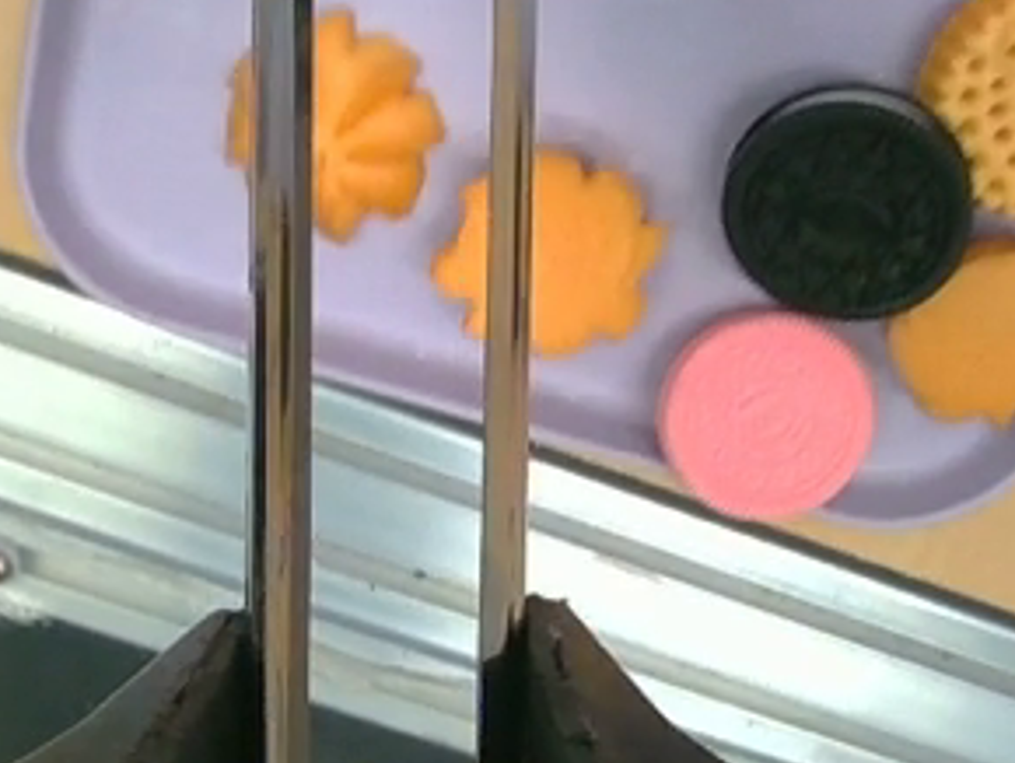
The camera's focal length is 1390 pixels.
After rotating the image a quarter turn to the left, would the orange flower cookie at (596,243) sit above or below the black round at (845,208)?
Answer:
below
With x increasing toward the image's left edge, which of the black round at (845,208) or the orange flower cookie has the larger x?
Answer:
the orange flower cookie
